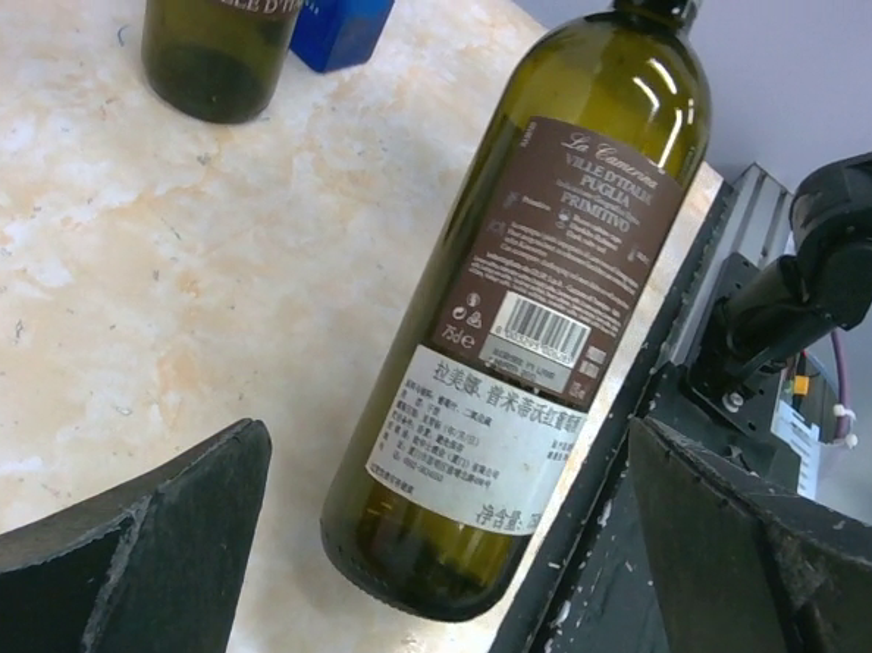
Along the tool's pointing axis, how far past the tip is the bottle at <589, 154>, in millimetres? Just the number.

87

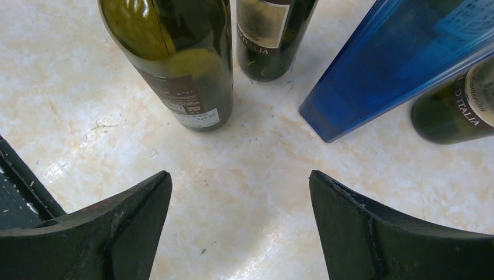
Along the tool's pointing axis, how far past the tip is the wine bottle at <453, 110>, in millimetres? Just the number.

114

